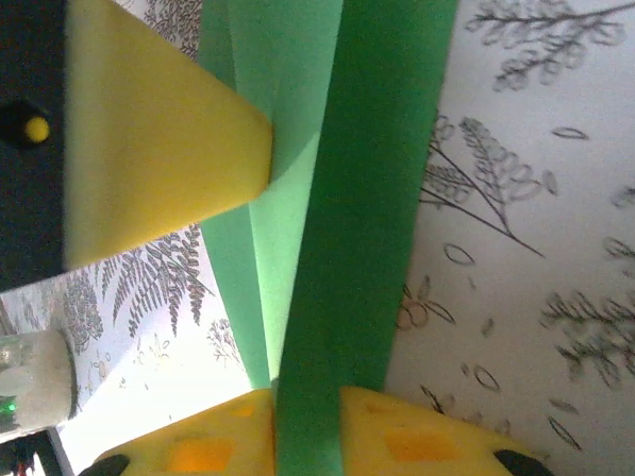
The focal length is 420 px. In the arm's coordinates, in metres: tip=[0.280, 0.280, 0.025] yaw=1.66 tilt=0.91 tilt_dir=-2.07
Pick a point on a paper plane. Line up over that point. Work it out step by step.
Paper plane: at (370, 207)
Spot straight below the gripper: (309, 407)
Gap right in the image: about 0.016 m
Gap up in the image: about 0.044 m
Image right, in the arm's axes = (cos(yaw), sin(yaw)) = (cos(1.66), sin(1.66)) = (-0.089, 0.996)
Image up, in the arm's axes = (-sin(yaw), cos(yaw)) = (-0.996, -0.089)
Move = gap right * image right + gap up * image up = 0.016 * (-0.089, 0.996) + 0.044 * (-0.996, -0.089) = (-0.045, 0.012) m
Target = tip + move = (0.280, 0.280) + (-0.045, 0.012) = (0.235, 0.292) m
Length of the move = sqrt((-0.045)^2 + 0.012^2) = 0.047 m
Already lined up (within 0.02 m)? 0.047 >= 0.02, so no
